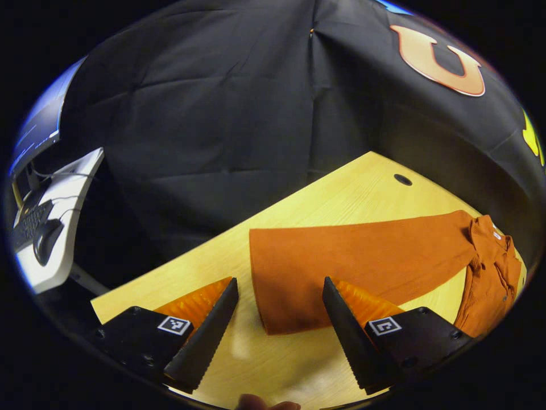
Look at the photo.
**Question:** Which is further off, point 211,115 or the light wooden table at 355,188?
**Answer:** point 211,115

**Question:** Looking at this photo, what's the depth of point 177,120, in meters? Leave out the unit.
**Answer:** 0.439

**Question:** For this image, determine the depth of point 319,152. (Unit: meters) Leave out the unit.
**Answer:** 0.612

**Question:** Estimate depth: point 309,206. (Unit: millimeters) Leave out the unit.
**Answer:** 270

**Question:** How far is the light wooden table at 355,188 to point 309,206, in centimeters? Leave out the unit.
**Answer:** 12.0

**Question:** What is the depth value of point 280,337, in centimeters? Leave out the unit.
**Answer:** 12.0

